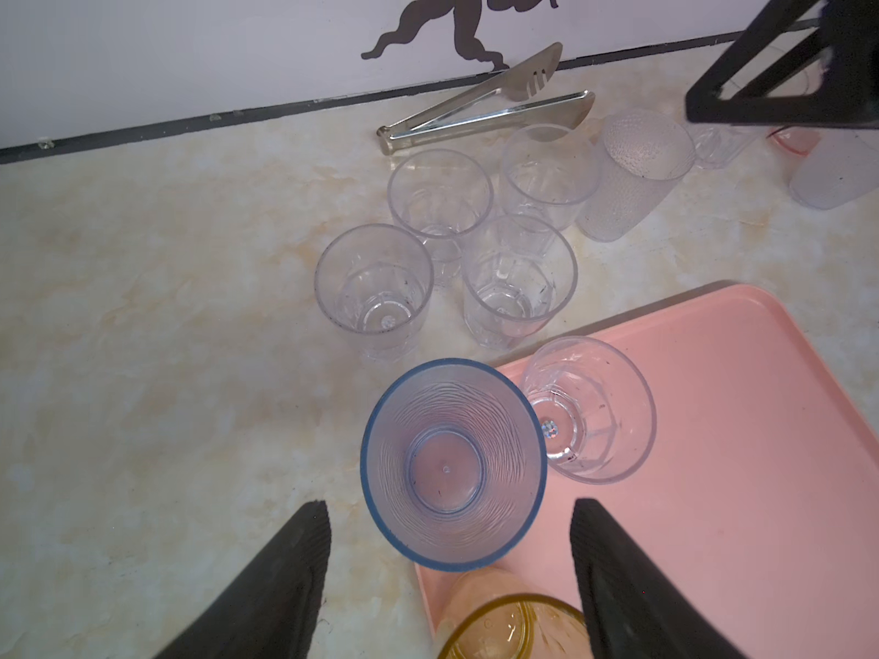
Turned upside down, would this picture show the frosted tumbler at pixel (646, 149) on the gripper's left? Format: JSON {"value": "yes"}
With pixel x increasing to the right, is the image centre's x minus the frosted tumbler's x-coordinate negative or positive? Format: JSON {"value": "negative"}
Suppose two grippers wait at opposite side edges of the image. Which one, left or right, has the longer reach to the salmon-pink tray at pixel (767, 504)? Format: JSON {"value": "left"}
